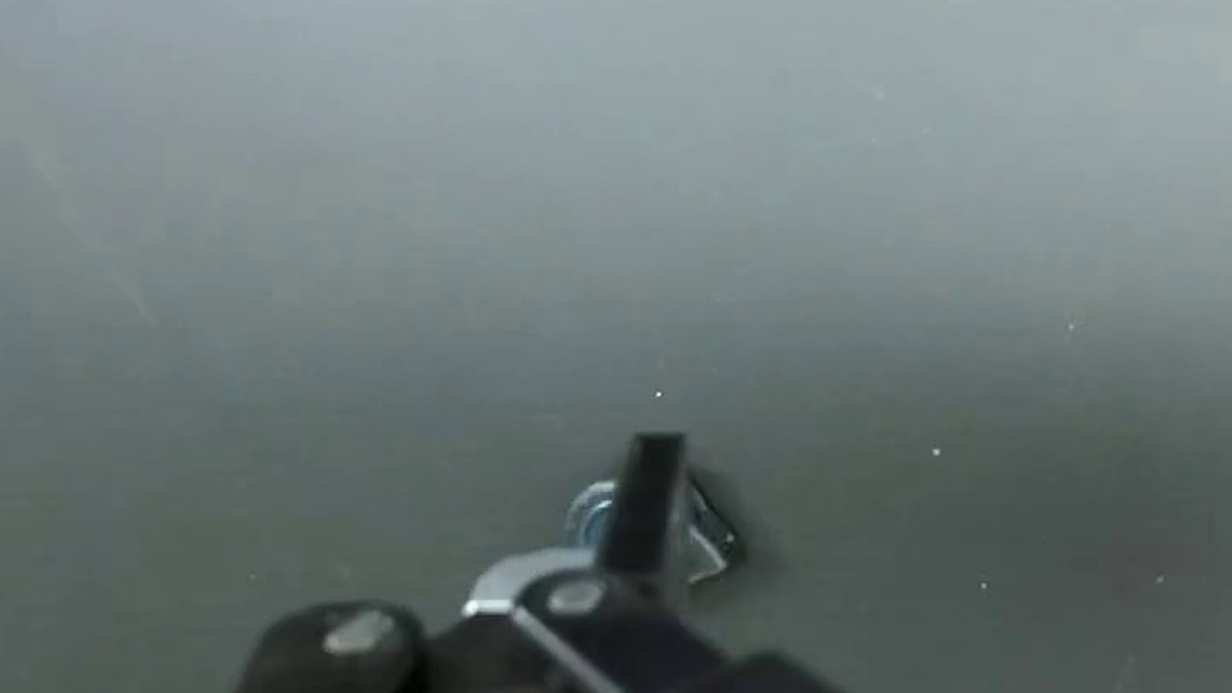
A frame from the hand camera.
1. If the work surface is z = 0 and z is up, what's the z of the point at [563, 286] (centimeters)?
0.0 centimeters
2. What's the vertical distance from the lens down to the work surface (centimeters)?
48.5 centimeters
